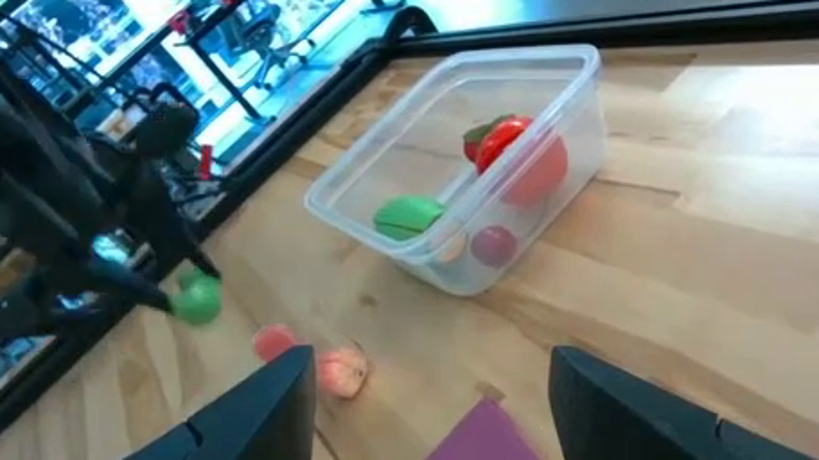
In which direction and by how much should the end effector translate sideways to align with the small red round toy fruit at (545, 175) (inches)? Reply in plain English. 2.8 inches right or so.
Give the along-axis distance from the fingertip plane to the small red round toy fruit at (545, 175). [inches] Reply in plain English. Roughly 8.6 inches ahead of the tips.
